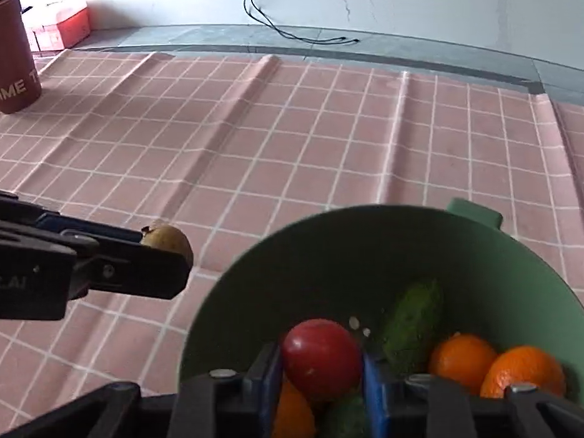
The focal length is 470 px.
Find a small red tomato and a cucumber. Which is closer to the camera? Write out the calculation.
Small red tomato: at (321, 357), depth ≈ 13.0 cm
Cucumber: at (408, 337), depth ≈ 23.7 cm
Comparison: 13.0 < 23.7
Answer: small red tomato
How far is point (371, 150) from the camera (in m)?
0.42
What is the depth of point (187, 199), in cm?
37.3
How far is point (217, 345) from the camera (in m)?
0.21
